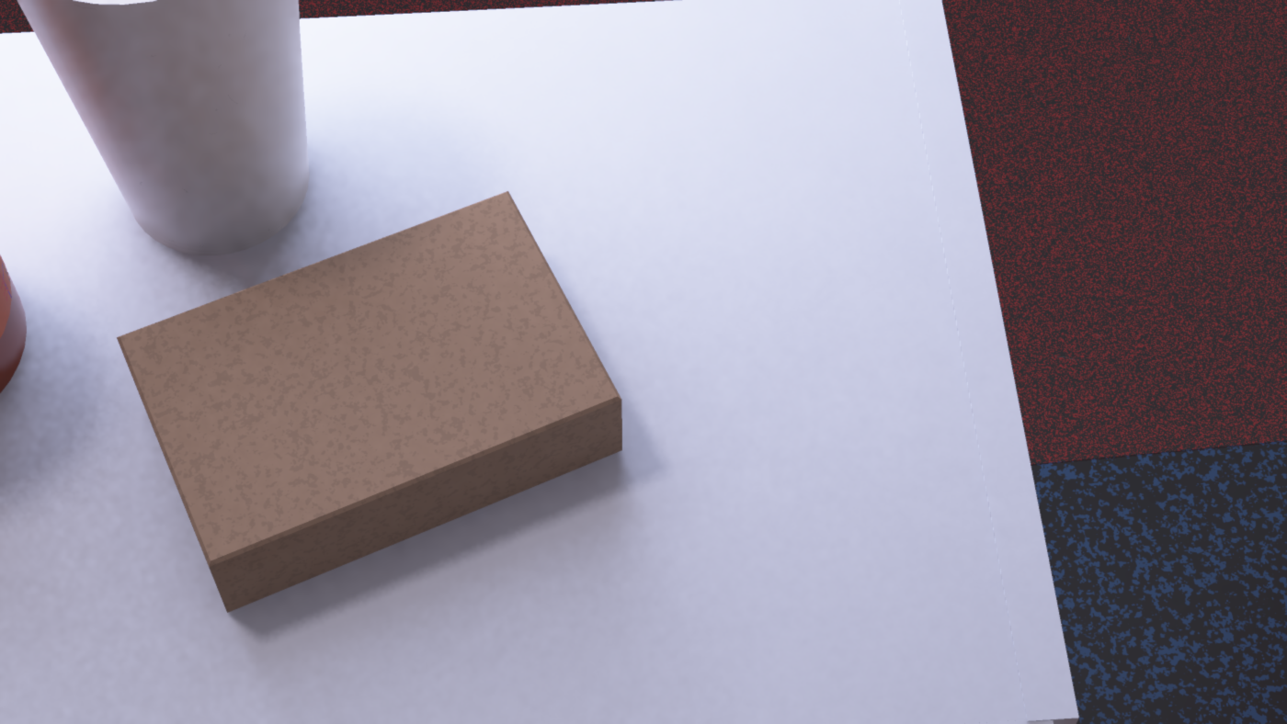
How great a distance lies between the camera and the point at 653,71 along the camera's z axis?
0.557 meters

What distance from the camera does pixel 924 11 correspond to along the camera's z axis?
1.865ft

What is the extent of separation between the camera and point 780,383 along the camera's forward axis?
1.660ft

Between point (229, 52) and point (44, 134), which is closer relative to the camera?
point (229, 52)

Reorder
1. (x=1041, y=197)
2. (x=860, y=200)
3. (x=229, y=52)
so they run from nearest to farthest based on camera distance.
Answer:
(x=229, y=52), (x=860, y=200), (x=1041, y=197)

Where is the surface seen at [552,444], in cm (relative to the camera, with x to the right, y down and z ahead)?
(-2.1, 1.9, 47.6)

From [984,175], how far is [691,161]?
69.44 inches

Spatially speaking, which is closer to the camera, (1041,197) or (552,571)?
(552,571)

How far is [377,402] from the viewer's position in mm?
472

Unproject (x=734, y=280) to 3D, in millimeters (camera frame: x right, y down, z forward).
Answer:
(23, -21, 522)

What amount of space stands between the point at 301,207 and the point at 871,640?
186 millimetres

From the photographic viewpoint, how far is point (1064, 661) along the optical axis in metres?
0.467

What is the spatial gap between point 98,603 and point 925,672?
0.190 metres

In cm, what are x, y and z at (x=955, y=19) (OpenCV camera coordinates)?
(36.1, -39.6, 237.8)

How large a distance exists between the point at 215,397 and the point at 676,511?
111 mm

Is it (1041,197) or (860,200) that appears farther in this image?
(1041,197)

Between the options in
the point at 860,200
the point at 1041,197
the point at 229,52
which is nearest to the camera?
the point at 229,52

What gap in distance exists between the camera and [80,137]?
1.786 ft

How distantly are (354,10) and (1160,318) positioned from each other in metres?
0.975

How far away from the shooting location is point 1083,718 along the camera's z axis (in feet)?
3.756

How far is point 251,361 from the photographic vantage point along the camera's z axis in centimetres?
47.8

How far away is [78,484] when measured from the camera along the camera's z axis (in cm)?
49.0
